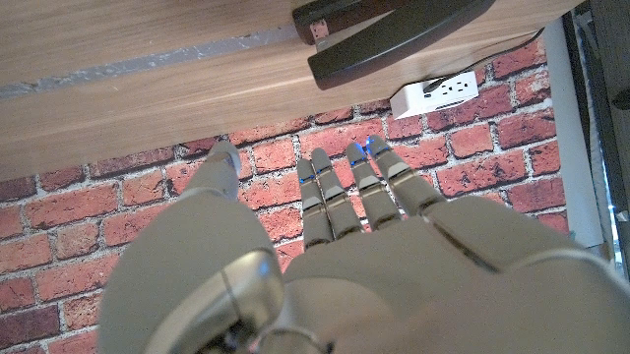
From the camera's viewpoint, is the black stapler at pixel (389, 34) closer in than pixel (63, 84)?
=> Yes
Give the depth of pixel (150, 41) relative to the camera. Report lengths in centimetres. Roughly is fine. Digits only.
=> 18
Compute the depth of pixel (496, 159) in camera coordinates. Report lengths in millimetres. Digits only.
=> 487
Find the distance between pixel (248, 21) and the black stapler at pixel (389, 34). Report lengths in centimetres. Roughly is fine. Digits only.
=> 11
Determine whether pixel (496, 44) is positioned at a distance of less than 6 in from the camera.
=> No
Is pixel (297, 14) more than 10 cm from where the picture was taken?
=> Yes
